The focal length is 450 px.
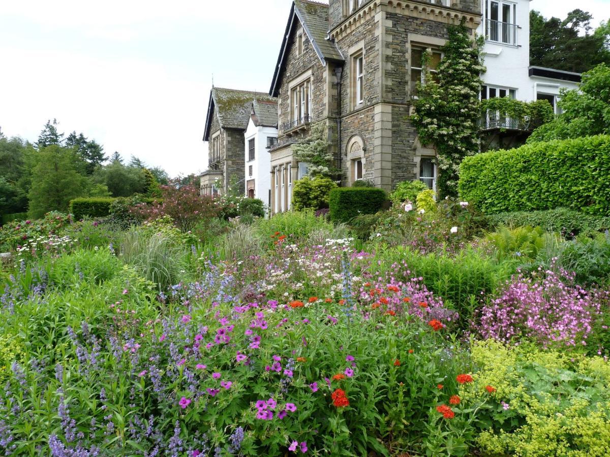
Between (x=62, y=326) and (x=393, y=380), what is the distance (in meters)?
2.81

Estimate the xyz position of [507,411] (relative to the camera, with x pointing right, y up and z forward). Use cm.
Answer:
(130, -118, 291)

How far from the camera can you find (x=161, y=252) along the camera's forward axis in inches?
289

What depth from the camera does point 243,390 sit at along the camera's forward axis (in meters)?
2.57

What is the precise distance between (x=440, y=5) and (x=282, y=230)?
42.2 feet

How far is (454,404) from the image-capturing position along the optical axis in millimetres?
3000

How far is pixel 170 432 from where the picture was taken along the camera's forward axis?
2609 mm

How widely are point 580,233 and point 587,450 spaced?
26.1 ft

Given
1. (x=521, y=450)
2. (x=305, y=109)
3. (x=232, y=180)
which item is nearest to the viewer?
(x=521, y=450)

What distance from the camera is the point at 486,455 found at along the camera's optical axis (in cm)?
294

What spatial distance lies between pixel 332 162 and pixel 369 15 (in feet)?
19.7

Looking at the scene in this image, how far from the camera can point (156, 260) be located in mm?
7016

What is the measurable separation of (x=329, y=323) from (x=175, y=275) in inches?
149

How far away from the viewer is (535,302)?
4.79 meters

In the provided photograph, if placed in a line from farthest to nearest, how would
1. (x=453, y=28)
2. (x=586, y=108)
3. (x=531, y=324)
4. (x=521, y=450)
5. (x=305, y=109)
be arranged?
(x=305, y=109) → (x=453, y=28) → (x=586, y=108) → (x=531, y=324) → (x=521, y=450)

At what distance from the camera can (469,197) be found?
46.3ft

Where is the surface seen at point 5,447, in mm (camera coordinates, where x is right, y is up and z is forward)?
(-1519, -1109, 2283)

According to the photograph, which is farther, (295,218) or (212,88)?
(212,88)

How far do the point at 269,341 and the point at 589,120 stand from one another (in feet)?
51.3

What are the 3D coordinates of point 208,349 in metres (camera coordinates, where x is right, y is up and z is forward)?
(-0.59, -0.74, 2.75)

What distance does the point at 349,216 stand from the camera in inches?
623

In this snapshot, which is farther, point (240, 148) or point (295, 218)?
point (240, 148)

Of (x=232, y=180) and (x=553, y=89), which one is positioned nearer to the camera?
(x=553, y=89)
